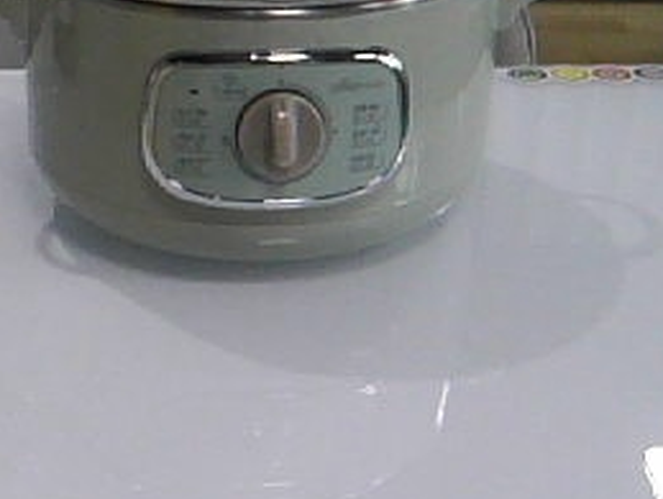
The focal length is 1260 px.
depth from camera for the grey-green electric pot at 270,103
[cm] 55.9
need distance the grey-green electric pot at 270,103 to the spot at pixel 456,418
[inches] 6.2
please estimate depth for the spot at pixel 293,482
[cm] 48.3
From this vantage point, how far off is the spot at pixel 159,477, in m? 0.482
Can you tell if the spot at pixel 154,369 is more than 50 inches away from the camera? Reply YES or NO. NO
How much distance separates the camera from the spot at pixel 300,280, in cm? 63.1
